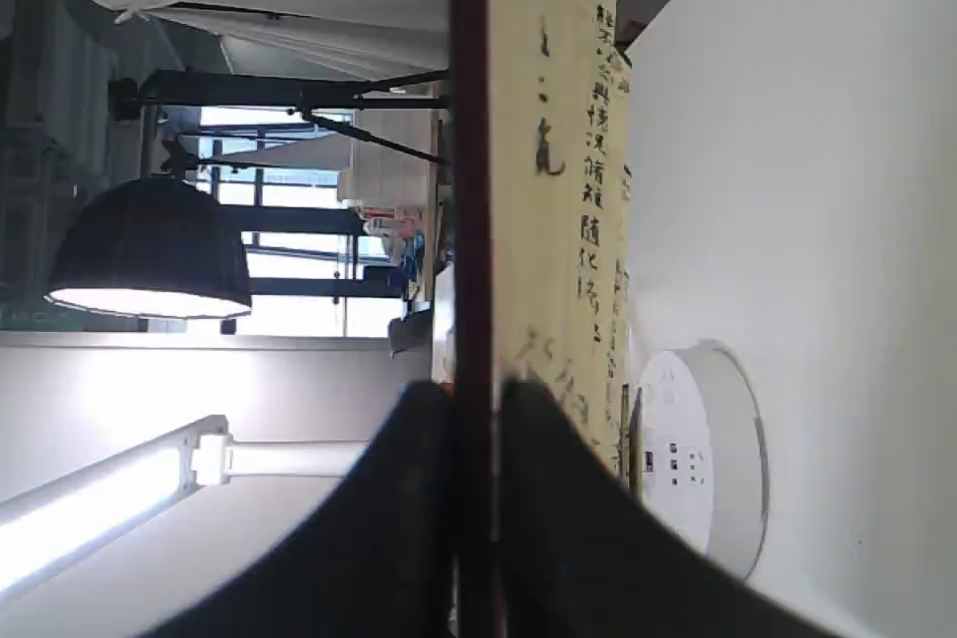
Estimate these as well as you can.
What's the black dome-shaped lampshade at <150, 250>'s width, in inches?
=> I'd estimate 26.4 inches.
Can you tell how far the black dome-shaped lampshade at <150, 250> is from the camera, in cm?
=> That's 340.9 centimeters.
